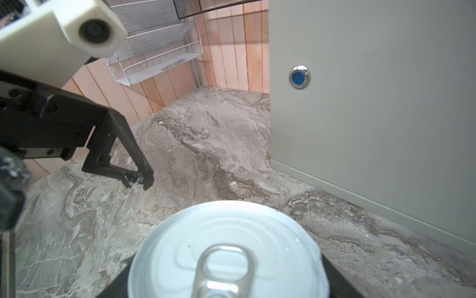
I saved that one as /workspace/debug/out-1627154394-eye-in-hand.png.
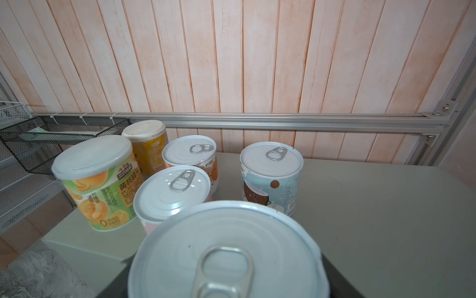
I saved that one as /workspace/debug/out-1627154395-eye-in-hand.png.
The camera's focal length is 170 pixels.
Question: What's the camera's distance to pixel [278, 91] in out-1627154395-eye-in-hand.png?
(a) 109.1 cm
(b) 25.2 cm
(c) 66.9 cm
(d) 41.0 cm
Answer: (d)

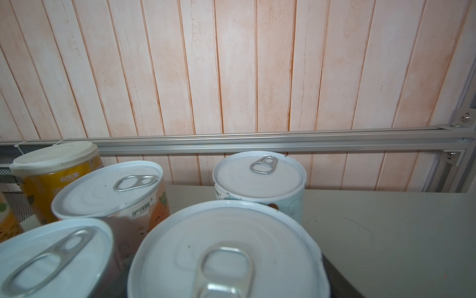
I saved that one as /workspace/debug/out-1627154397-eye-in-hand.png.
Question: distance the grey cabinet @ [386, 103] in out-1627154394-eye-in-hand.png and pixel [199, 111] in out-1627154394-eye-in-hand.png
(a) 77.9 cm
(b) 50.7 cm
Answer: (b)

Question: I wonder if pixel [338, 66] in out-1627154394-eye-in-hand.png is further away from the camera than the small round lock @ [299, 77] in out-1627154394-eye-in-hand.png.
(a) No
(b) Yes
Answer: (a)

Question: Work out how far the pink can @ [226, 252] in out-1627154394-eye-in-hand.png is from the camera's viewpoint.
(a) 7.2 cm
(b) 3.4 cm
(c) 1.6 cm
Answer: (a)

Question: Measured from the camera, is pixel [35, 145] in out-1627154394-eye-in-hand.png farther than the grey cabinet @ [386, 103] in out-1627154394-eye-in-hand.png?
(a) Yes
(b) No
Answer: (b)

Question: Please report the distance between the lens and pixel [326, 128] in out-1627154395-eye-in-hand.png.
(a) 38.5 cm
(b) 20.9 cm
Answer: (a)

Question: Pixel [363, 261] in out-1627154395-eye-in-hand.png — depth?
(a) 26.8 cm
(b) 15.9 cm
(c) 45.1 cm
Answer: (b)

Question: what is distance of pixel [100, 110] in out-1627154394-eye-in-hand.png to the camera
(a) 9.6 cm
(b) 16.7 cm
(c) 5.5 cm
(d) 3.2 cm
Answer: (b)

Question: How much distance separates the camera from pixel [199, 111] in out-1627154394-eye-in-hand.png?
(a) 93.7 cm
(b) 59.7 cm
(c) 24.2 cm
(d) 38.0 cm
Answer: (b)

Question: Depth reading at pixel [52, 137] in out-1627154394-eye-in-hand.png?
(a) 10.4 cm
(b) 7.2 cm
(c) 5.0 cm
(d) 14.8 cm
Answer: (d)

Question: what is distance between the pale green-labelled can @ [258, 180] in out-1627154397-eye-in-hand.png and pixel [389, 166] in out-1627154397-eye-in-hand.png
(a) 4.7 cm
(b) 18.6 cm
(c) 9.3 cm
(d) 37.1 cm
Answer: (d)

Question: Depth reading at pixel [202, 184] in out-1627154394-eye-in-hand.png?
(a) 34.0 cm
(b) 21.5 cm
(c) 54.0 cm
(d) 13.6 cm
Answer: (a)

